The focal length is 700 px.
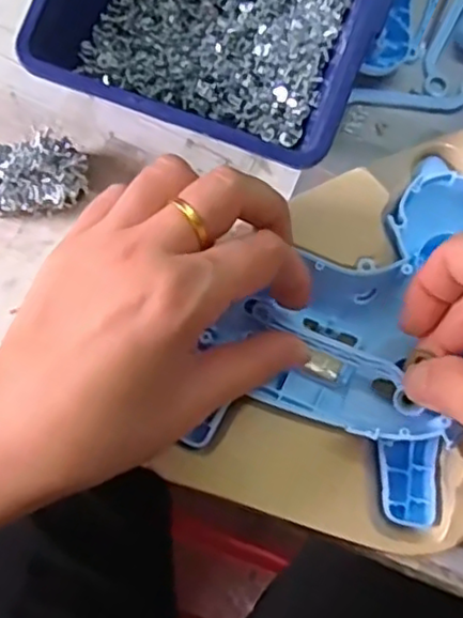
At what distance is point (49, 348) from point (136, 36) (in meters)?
0.175

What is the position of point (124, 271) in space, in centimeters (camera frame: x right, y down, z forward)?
(-3.6, -1.3, 23.7)

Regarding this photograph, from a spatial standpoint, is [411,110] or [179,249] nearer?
[179,249]

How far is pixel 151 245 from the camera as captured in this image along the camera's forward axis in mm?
240

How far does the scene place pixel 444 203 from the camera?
31.0 cm

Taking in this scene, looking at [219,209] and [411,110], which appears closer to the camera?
[219,209]

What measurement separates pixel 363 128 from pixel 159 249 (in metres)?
0.158

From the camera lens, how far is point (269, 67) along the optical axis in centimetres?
33.0

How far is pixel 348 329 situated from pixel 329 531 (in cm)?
8.2

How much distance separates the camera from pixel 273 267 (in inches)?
9.94

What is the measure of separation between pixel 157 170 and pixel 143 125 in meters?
0.105

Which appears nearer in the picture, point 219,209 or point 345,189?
point 219,209

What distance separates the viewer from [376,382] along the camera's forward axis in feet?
0.968

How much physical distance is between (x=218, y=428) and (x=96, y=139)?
0.160 meters

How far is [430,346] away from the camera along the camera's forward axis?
276mm

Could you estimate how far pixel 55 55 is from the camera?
0.317m

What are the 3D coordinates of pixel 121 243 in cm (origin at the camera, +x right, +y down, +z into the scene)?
(-3.8, -2.3, 24.4)

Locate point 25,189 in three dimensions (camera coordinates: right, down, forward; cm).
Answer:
(-9.6, -5.6, 33.0)

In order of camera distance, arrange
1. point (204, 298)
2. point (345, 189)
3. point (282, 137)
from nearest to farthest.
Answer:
point (204, 298)
point (345, 189)
point (282, 137)

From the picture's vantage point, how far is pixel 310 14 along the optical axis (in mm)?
328

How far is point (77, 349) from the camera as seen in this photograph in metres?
0.235

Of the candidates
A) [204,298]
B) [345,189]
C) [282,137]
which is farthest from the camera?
[282,137]

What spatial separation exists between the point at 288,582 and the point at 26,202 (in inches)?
11.83
